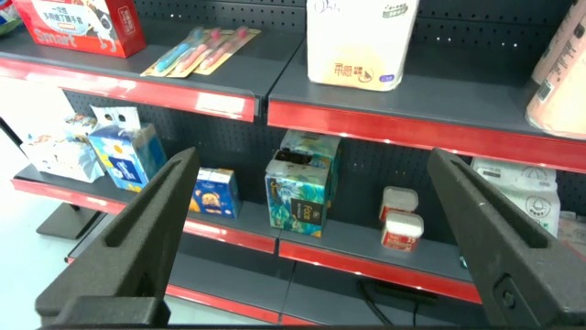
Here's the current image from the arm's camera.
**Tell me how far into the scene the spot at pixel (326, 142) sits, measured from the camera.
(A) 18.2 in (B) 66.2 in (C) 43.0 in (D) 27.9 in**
D

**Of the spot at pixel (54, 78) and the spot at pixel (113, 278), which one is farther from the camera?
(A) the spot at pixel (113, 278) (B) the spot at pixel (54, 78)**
B

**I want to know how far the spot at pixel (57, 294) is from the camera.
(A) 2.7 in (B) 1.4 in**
A

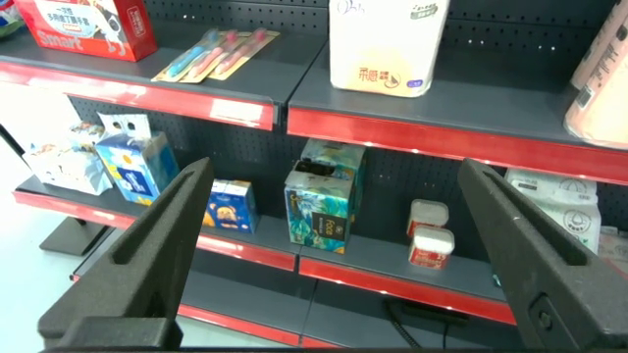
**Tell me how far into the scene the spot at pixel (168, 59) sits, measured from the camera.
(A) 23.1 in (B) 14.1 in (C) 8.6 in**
A

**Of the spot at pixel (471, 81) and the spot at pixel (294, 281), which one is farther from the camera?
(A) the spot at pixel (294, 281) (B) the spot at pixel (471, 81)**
A

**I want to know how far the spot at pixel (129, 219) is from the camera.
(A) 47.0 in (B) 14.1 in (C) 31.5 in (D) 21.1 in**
C

